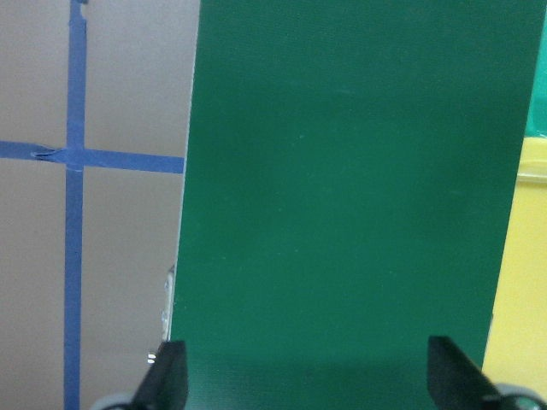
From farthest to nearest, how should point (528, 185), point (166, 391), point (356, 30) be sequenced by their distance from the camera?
1. point (528, 185)
2. point (356, 30)
3. point (166, 391)

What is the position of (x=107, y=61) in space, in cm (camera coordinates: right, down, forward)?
(-10.1, -8.3, 23.2)

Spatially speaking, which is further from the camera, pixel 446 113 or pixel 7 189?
pixel 7 189

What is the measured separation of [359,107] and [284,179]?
46 mm

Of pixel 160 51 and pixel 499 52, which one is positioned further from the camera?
pixel 160 51

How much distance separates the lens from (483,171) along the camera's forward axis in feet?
0.591

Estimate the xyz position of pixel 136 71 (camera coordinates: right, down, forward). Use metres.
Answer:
(-0.084, -0.078, 0.233)

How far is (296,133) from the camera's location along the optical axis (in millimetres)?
175

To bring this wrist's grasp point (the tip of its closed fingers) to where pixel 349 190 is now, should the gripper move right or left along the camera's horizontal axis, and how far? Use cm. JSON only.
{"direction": "right", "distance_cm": 2.1}

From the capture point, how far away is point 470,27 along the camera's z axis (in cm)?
17.4

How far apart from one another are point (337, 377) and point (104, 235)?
0.521 feet

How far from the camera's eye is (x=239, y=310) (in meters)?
0.182

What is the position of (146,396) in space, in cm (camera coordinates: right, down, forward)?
(-3.7, 5.4, 11.0)

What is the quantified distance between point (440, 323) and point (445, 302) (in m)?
0.010

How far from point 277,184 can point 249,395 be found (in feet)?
0.333

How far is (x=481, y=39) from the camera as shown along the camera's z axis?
0.174 metres

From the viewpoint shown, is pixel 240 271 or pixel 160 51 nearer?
pixel 240 271

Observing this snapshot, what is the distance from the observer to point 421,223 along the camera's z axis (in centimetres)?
18.2

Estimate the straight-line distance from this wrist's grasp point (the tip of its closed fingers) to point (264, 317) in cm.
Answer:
3.0

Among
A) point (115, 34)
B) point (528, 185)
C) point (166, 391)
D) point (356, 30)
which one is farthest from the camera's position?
point (528, 185)

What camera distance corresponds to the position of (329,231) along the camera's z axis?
180 millimetres

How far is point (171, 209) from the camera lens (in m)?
0.245

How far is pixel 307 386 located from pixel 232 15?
17.2 cm

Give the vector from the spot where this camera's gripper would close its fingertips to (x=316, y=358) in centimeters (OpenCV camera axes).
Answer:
(0.7, 1.4, 2.8)

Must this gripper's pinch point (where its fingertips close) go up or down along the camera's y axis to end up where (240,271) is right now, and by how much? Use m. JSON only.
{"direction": "up", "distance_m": 0.029}

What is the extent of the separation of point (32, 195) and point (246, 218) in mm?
149

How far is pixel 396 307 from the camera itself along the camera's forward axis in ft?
0.611
